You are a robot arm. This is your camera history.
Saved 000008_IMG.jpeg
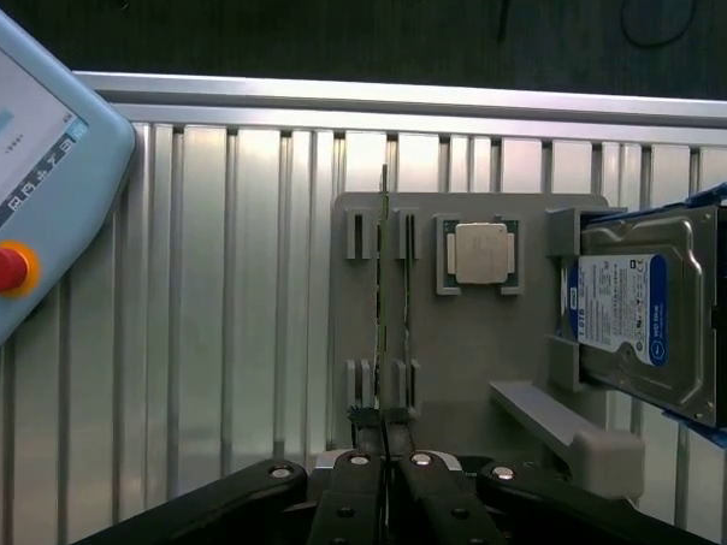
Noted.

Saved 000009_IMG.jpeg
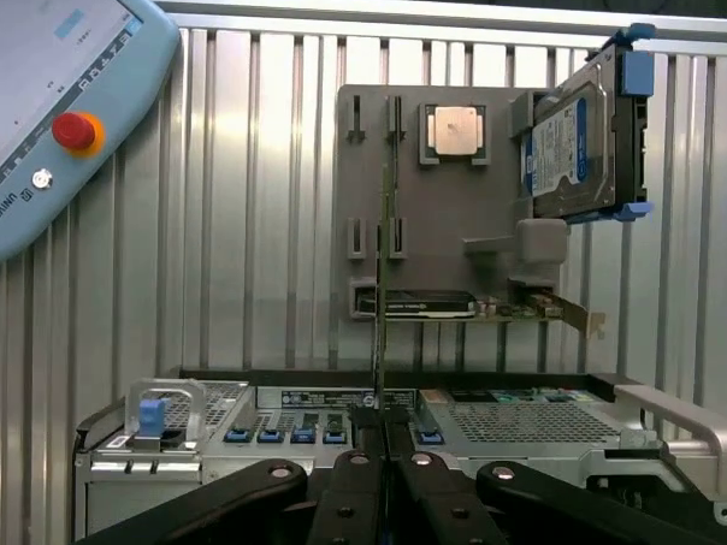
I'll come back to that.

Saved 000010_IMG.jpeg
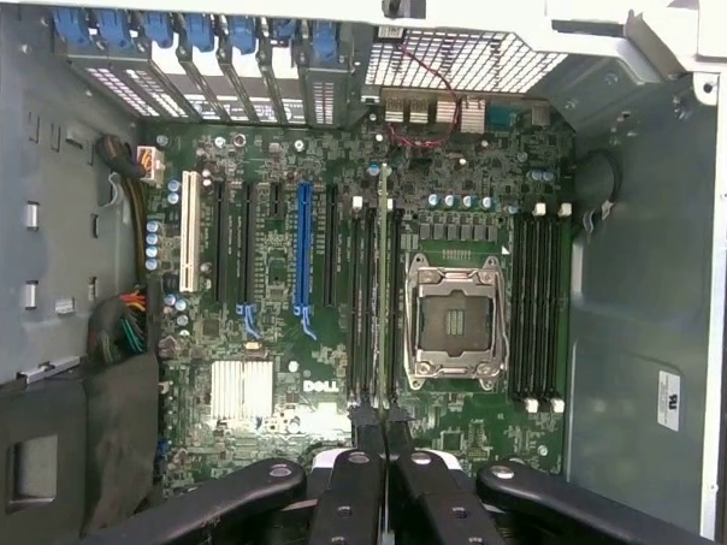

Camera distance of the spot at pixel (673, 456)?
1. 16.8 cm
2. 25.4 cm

2. 25.4 cm

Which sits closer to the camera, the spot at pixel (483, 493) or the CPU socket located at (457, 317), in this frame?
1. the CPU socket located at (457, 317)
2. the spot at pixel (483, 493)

2. the spot at pixel (483, 493)

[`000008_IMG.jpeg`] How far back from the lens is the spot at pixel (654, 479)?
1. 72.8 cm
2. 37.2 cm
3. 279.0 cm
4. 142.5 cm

2. 37.2 cm

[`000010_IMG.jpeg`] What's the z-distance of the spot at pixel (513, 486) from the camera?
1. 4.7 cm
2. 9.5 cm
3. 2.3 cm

2. 9.5 cm

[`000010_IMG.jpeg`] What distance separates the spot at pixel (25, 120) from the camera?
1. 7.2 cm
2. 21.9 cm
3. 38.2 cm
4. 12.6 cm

2. 21.9 cm

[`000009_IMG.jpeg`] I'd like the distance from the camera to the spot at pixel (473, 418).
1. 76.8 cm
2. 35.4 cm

2. 35.4 cm

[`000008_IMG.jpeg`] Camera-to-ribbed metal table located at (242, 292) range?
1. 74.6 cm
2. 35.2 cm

2. 35.2 cm

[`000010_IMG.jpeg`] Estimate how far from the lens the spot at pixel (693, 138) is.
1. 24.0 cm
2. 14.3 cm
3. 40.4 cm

1. 24.0 cm

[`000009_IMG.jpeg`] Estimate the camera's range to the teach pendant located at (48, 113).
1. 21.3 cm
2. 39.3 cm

2. 39.3 cm

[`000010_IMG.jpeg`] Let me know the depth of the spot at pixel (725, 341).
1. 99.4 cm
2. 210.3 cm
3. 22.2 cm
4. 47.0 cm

3. 22.2 cm

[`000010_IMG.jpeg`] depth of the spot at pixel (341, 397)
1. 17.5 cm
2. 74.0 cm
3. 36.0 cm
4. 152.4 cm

3. 36.0 cm

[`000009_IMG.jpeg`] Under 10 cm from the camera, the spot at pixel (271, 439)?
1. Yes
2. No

2. No

